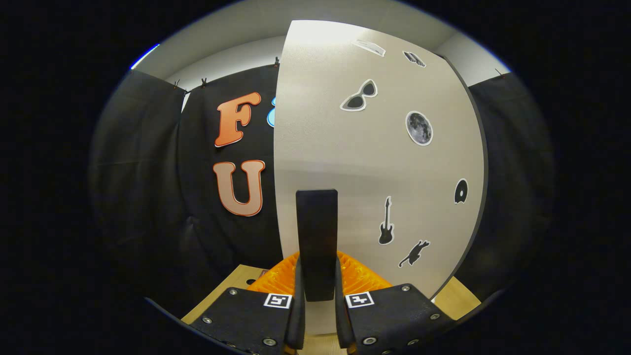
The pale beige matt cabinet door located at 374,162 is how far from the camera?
around 0.138 m
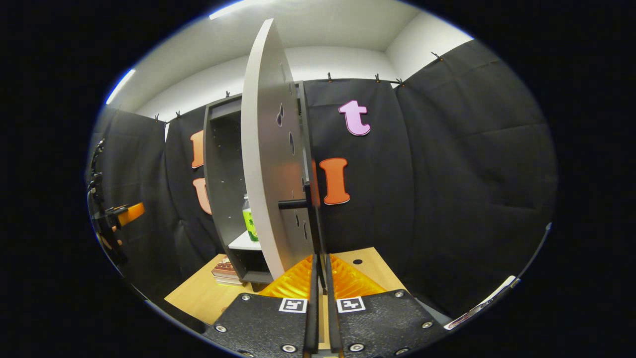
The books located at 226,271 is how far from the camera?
around 0.235 m
